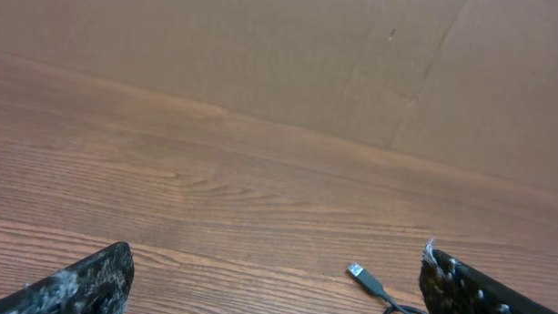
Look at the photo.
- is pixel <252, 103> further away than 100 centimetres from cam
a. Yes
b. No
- b
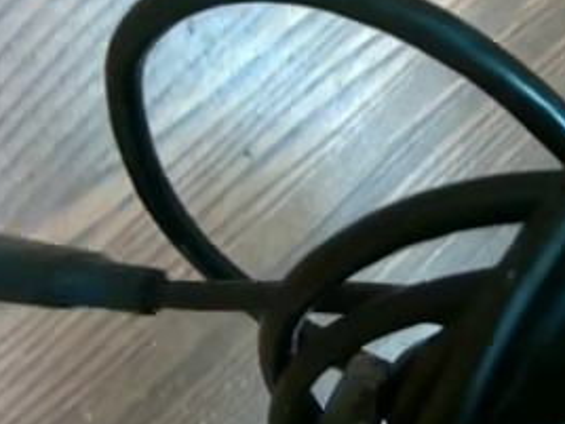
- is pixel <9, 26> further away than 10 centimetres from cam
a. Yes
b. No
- a
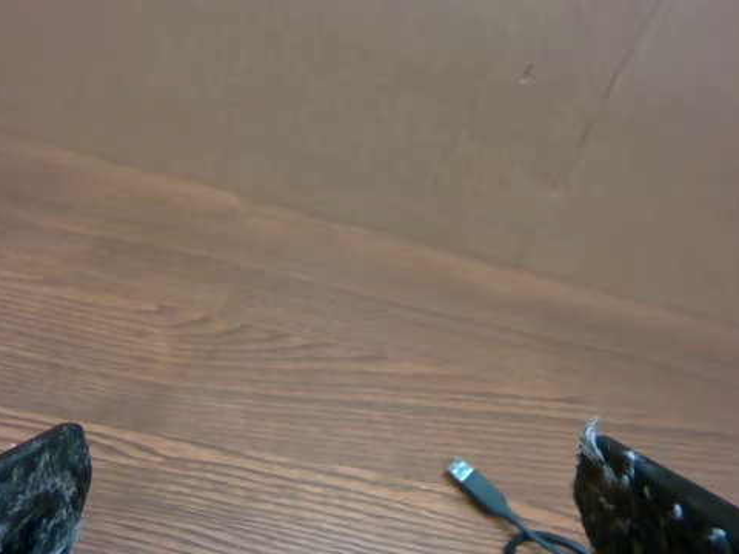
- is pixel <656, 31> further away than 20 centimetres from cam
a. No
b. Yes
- b
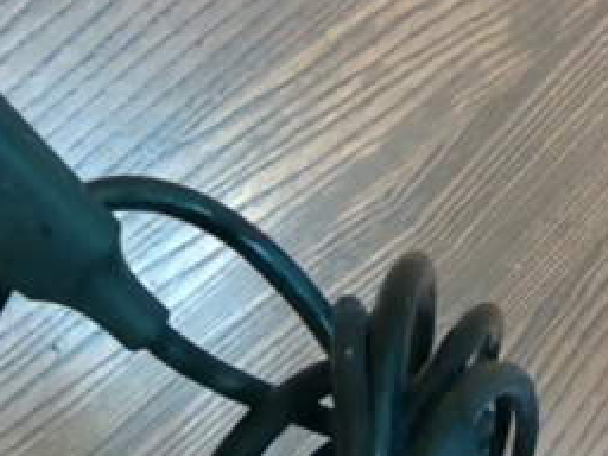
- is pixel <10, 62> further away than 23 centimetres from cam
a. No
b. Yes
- b
